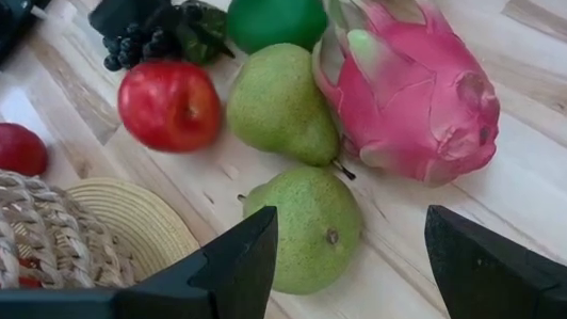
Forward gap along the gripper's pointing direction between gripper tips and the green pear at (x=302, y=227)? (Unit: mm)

77

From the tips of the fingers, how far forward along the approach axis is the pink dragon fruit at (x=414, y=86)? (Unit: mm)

84

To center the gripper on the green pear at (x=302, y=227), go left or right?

left

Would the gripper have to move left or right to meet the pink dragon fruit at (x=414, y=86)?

right

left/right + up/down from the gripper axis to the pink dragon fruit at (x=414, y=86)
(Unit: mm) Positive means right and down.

36, -30

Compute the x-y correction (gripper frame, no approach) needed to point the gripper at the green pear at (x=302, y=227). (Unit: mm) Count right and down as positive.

-22, 49

